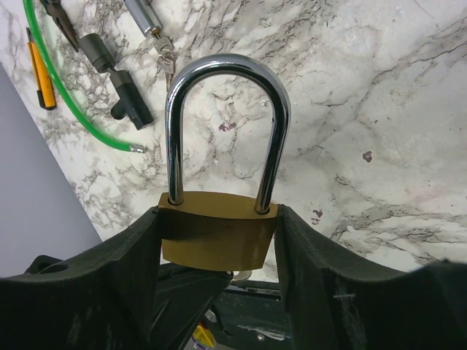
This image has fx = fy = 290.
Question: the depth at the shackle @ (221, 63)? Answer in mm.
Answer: 100 millimetres

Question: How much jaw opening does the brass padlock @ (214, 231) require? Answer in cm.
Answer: 4.8 centimetres

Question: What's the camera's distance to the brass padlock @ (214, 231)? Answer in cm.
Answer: 13.6 centimetres

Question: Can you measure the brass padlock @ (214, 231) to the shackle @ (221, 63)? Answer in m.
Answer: 0.075 metres

